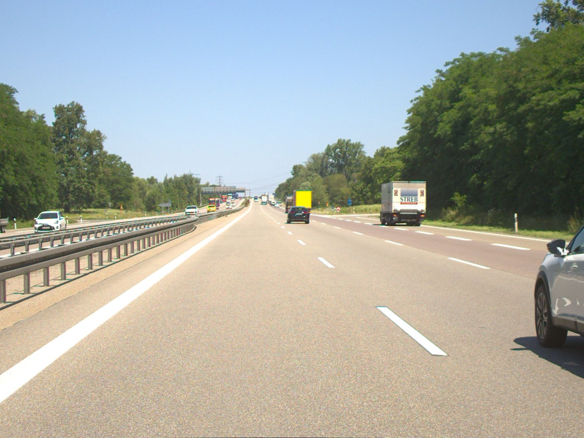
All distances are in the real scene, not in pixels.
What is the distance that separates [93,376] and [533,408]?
388 centimetres

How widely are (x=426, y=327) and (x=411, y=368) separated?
3.96m

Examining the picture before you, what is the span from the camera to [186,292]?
2129cm

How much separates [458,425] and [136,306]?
1037cm

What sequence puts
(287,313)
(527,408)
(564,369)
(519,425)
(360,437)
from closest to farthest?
(360,437) → (519,425) → (527,408) → (564,369) → (287,313)

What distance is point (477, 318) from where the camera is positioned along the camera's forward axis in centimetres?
1706

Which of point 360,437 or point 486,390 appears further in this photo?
point 486,390

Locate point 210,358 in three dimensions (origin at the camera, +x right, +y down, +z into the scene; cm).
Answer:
(-80, 137, 1233)

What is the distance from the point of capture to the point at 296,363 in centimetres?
1204

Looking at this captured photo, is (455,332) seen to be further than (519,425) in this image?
Yes

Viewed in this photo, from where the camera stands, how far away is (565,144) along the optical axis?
248ft

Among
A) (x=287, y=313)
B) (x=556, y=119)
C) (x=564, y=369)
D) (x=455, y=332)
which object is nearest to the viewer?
(x=564, y=369)

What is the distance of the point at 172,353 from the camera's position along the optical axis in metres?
12.7

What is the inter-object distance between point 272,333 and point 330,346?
1.40 m

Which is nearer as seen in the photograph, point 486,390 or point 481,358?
point 486,390

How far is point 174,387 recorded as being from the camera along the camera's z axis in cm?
1034

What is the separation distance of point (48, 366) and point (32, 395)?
1844 millimetres

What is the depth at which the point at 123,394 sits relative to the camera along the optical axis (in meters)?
10.0

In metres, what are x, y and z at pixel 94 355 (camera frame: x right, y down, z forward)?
(-2.00, 1.37, 12.60)

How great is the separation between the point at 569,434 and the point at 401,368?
3.51m

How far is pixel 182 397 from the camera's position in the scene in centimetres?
991

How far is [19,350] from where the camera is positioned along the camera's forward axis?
508 inches

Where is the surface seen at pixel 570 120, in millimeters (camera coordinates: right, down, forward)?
(17188, -6048, 77523)
